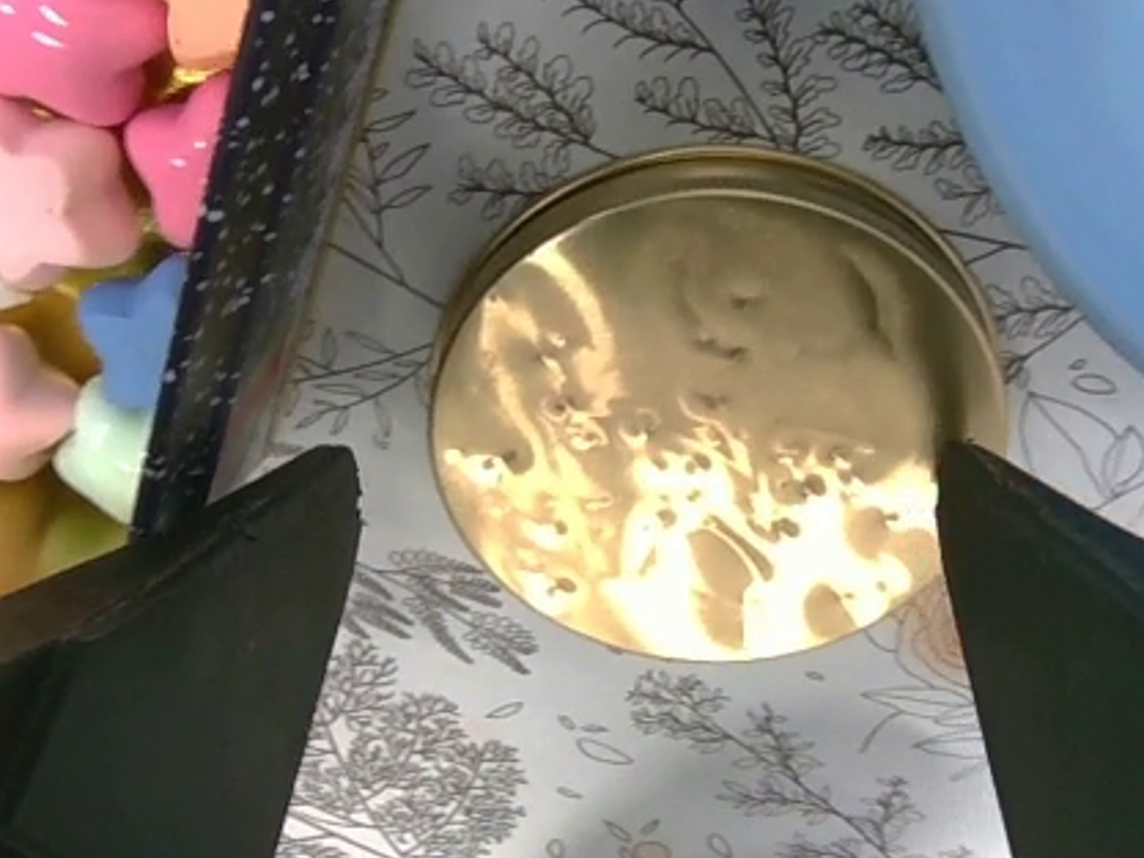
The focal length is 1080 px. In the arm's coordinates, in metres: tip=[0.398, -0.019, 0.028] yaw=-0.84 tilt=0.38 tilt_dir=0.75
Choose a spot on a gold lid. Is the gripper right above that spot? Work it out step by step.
Gold lid: pixel (717, 409)
Going straight down, the gripper lands at: (646, 468)
Error right in the picture ≈ 0.009 m
Error up in the picture ≈ 0.012 m
Picture right, in the arm's axes = (cos(yaw), sin(yaw)) = (cos(-0.84), sin(-0.84)) = (0.667, -0.745)
Picture up, in the arm's axes = (-sin(yaw), cos(yaw)) = (0.745, 0.667)
Move = error right × picture right + error up × picture up = 0.009 × (0.667, -0.745) + 0.012 × (0.745, 0.667) = (0.015, 0.001) m
New position = tip + move = (0.398, -0.019) + (0.015, 0.001) = (0.413, -0.018) m
Distance to move = √(0.015² + 0.001²) = 0.015 m
Lined up (within 0.02 m)? 0.015 < 0.02, so yes
